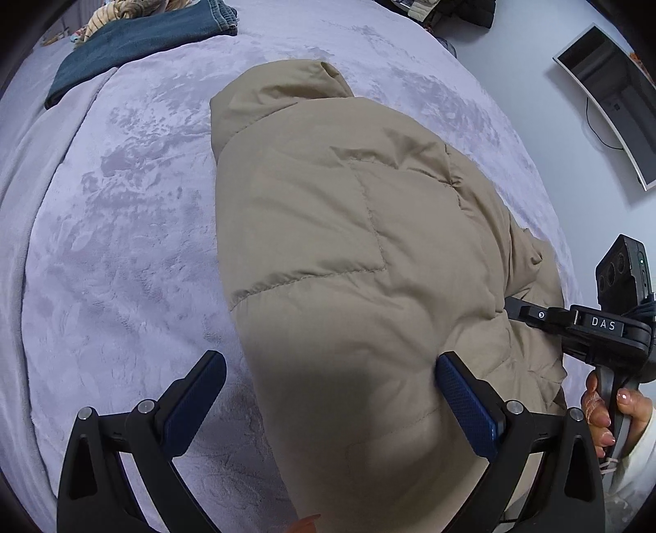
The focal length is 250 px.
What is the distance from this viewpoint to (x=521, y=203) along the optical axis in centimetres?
35.5

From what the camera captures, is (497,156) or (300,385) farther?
(497,156)

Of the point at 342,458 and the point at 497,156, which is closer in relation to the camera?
the point at 342,458

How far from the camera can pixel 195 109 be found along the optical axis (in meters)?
0.201

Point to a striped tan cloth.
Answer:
(119, 12)

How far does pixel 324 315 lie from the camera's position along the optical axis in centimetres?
9.5

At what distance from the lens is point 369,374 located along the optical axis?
0.095 metres

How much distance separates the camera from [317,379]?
94 millimetres

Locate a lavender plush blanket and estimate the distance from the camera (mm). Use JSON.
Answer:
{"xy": [122, 204], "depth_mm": 157}

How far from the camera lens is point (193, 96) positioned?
20.4 cm

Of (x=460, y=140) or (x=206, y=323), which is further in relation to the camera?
(x=460, y=140)

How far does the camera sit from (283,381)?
0.097m

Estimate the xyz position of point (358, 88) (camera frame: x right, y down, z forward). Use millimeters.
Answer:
(49, -296, 308)

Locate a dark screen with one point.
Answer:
(606,102)

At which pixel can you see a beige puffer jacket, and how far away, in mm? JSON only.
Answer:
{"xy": [349, 245], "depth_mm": 103}

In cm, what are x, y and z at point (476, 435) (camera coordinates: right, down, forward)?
(5.3, 5.5, 6.5)

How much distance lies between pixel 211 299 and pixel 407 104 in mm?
419

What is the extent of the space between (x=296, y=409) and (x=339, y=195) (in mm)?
95

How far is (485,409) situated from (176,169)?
0.254m

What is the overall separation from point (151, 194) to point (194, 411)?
18.0 cm

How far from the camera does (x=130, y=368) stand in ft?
0.428
